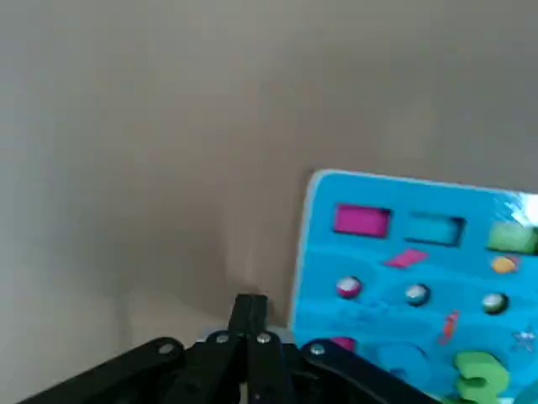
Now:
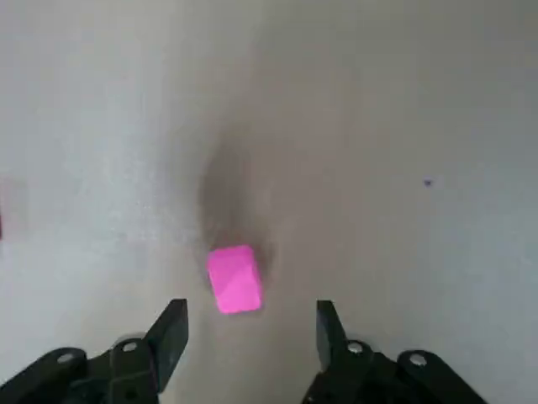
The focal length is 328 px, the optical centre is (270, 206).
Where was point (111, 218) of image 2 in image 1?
out of view
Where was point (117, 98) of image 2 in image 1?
out of view
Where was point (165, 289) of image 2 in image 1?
out of view
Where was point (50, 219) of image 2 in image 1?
out of view
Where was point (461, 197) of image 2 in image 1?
out of view
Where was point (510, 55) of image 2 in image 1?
out of view
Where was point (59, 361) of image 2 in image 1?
on the gripper
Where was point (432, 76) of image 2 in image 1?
out of view
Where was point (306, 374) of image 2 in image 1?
out of view
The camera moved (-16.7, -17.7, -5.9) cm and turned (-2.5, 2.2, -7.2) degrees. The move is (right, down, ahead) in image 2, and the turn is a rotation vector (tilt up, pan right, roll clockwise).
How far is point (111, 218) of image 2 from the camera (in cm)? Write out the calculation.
In image 1: out of view, so can't triangulate
Estimated depth ≈ 17.5 cm
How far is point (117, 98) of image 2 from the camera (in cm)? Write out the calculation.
In image 1: out of view, so can't triangulate
Estimated depth ≈ 15.7 cm
